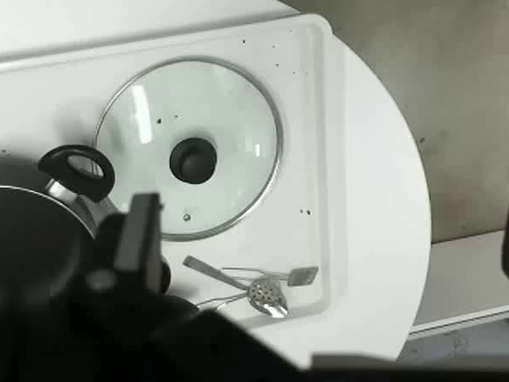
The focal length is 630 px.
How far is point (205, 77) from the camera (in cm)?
77.4
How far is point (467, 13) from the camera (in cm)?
166.3
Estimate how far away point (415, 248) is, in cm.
93.2
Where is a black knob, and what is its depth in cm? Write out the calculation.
Pixel: (193, 158)
Opposite edges: (169, 160), (216, 160)
Span in pixels = 216 - 169 = 47 px
True span ≈ 5.9 cm
Distance = focal length * true span / span in pixels = 630 * 5.9 / 47 = 79.1 cm
